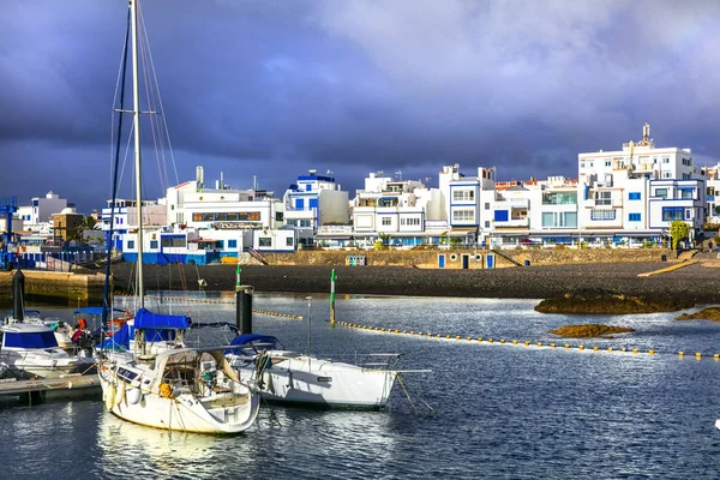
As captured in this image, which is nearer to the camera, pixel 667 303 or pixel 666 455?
pixel 666 455

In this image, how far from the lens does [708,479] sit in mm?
25406

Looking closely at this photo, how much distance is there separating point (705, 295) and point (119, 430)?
60105 millimetres

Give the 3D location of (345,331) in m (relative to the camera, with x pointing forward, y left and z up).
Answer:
(58.31, 1.03, -6.30)

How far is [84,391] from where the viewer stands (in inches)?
1432

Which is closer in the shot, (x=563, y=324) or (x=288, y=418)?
(x=288, y=418)

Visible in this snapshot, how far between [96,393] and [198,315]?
33.5 meters

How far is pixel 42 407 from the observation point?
115 ft

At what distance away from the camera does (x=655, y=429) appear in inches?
1225

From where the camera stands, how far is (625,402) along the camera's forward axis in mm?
35531

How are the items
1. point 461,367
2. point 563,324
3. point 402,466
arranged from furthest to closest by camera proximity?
point 563,324 > point 461,367 > point 402,466

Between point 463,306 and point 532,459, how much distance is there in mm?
49628

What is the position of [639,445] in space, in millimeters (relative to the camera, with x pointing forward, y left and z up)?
(29062, -9541, -7038)

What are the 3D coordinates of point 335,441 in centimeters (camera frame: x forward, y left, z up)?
(2973, 86, -703)

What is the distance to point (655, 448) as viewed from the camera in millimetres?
28734

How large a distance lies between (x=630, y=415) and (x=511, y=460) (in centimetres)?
812

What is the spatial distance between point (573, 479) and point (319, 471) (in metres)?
7.70

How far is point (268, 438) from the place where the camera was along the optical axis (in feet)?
98.9

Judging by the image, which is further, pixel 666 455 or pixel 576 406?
pixel 576 406

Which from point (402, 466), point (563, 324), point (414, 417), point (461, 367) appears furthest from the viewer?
point (563, 324)

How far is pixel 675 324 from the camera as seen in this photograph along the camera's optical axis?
60.2 m

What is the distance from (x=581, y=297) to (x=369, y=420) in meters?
45.0

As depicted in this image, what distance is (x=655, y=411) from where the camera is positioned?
3384cm
